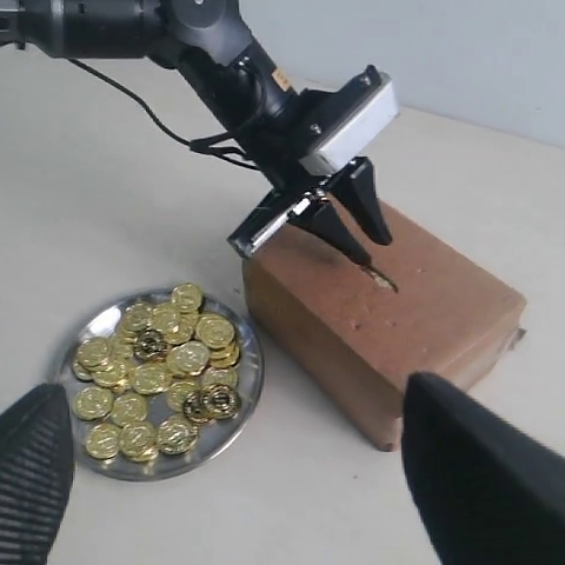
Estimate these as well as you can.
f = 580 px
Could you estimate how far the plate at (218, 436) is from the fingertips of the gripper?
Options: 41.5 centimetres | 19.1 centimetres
41.5 centimetres
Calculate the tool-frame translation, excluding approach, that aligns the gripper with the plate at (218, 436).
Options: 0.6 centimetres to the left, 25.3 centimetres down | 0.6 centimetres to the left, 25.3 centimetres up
0.6 centimetres to the left, 25.3 centimetres down
